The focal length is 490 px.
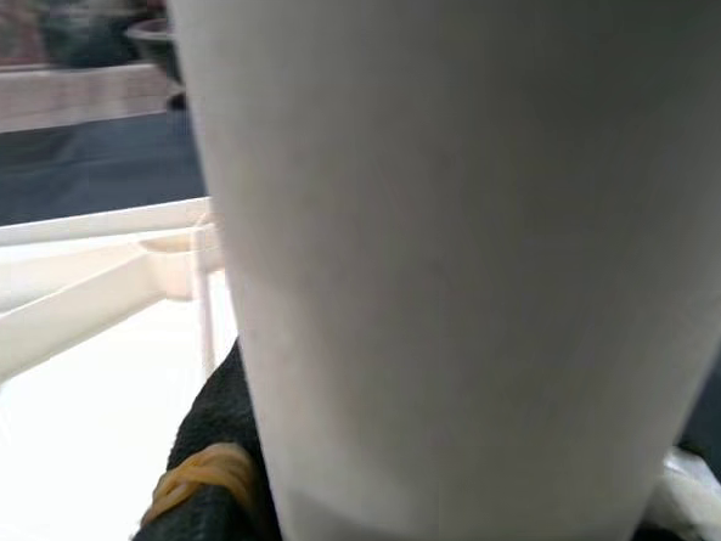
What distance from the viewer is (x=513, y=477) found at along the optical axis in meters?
0.06

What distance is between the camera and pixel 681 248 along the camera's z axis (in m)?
0.05

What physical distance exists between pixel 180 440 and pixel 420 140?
0.176 ft

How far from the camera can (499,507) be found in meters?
0.07

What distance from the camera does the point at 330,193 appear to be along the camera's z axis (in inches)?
1.82

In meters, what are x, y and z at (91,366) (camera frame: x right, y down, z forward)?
(-0.126, 0.045, 0.230)

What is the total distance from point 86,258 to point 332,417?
0.26 metres

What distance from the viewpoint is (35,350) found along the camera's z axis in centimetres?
23.4

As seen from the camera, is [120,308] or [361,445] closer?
[361,445]

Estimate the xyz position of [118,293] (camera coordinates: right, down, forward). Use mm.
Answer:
(-128, 12, 258)

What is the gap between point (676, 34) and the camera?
3.9cm

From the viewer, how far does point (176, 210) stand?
0.983 feet

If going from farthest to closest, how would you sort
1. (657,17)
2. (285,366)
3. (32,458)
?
(32,458)
(285,366)
(657,17)

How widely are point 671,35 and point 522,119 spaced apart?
13 mm

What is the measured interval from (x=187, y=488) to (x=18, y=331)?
218 mm

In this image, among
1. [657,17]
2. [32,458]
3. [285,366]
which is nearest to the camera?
[657,17]

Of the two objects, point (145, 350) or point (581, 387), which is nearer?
point (581, 387)

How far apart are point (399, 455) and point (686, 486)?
42 millimetres

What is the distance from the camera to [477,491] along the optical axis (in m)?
0.06

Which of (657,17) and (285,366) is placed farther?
(285,366)

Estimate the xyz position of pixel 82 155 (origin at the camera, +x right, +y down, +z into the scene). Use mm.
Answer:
(-248, -103, 434)

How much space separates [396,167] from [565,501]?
2.01 inches

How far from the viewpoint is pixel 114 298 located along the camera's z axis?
256mm
